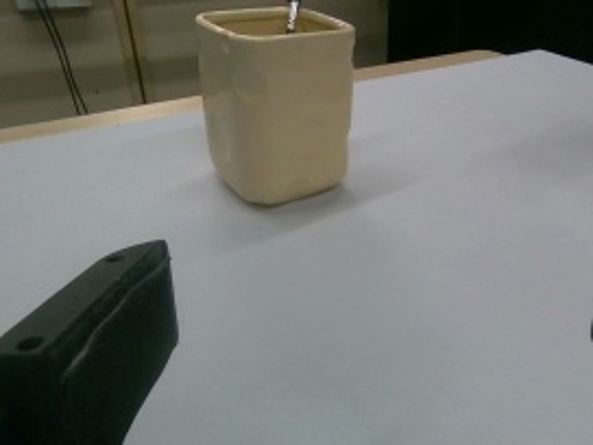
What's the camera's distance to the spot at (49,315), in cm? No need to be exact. around 7 cm
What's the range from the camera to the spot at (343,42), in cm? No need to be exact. around 28 cm
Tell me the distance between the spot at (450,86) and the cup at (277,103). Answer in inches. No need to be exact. around 13 in
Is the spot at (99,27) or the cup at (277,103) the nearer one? the cup at (277,103)
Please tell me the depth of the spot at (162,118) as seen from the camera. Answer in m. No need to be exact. around 0.45 m
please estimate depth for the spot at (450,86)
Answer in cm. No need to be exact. around 54 cm
